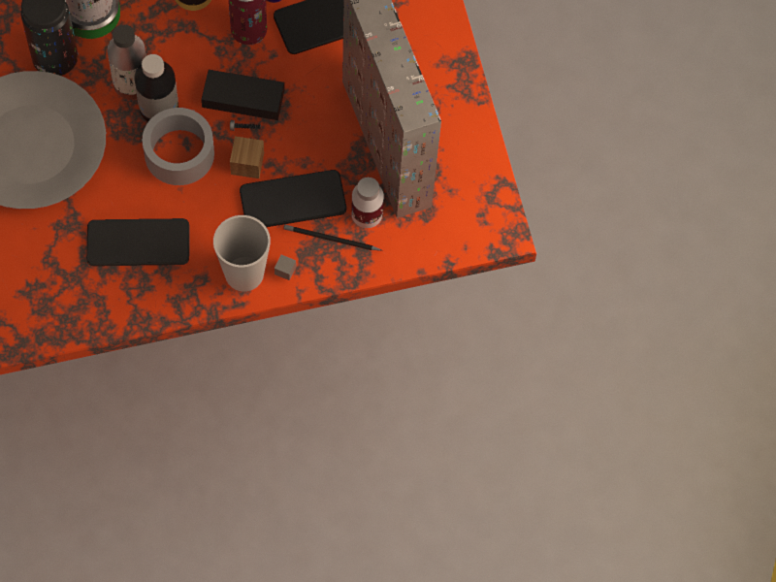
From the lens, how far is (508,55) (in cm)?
409.8

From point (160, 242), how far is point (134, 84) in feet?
0.769

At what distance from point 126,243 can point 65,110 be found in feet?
0.752

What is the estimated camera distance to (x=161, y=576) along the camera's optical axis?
3.703 metres

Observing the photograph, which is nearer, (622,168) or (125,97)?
(125,97)

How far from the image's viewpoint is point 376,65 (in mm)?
2914

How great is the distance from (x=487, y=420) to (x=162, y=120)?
38.19 inches

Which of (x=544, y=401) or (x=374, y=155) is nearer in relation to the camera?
(x=374, y=155)

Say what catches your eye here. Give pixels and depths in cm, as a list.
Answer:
- cube (246,157): 311.2 cm
- box (242,94): 316.5 cm

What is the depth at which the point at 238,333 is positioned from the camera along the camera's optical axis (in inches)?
152.48

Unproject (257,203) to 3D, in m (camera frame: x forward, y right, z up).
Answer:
(3.121, -0.183, 0.123)

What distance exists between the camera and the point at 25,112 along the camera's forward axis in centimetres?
317.0

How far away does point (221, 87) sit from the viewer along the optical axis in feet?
10.395

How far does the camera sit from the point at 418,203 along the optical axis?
3.105 m

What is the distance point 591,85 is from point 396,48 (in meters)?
1.212

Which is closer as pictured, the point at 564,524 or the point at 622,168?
the point at 564,524

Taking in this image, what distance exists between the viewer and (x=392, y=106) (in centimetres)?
289.6

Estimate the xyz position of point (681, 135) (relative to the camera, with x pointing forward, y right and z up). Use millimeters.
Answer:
(4046, 535, 284)
